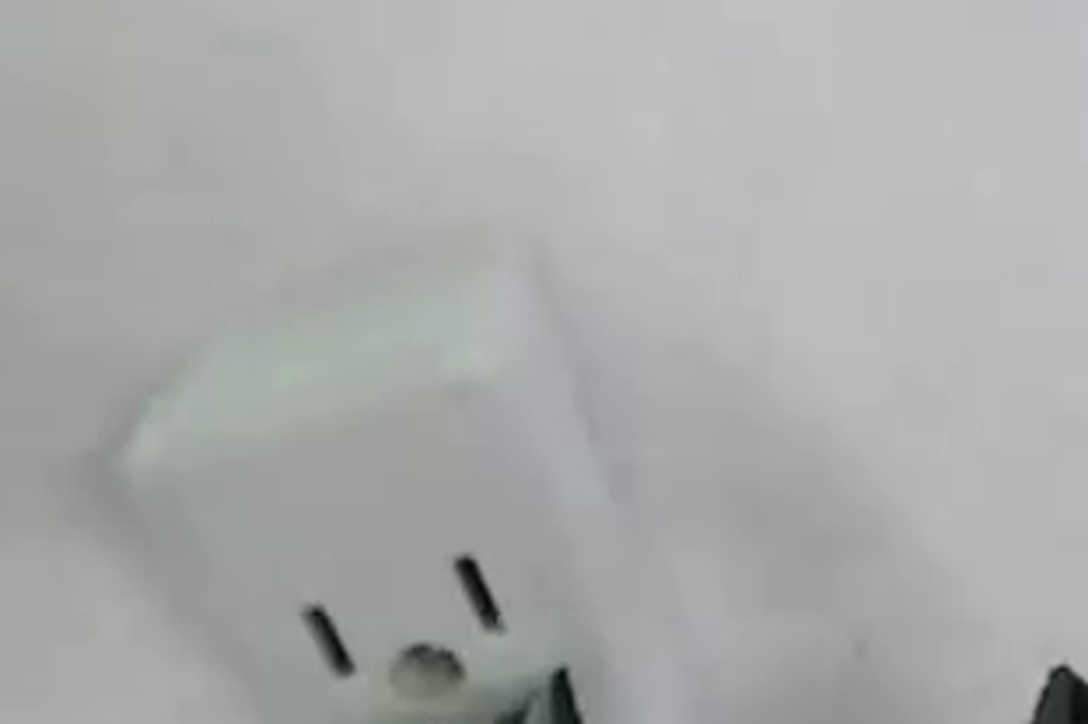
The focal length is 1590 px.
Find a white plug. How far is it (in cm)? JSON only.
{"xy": [365, 484], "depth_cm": 11.8}
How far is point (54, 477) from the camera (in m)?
0.12
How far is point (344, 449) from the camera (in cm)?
11.7
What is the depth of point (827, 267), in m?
0.11
